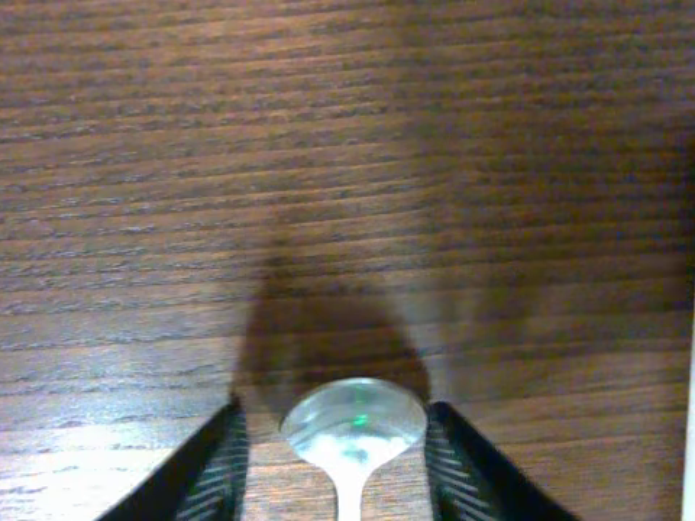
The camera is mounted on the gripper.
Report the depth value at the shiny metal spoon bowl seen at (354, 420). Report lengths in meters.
0.091 m.
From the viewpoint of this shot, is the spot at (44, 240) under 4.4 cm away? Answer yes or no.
No.
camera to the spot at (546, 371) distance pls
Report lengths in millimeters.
97 mm.
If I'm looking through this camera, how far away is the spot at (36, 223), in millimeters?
81 mm.
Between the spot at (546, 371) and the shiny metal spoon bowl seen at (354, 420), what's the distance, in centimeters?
4.1 cm.
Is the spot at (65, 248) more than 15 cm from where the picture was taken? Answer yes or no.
No.
